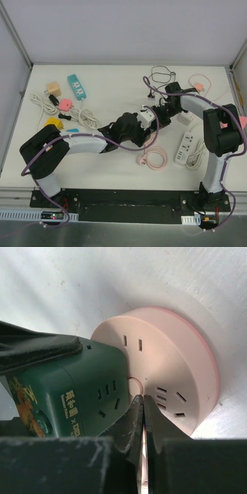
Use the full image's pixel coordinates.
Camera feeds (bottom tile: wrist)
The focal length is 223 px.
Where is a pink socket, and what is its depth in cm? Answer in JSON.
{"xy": [170, 357], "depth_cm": 12.3}
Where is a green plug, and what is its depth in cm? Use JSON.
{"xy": [74, 393], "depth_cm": 12.2}
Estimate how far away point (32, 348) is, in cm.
11.9
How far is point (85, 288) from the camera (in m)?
0.188
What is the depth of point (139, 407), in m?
0.115
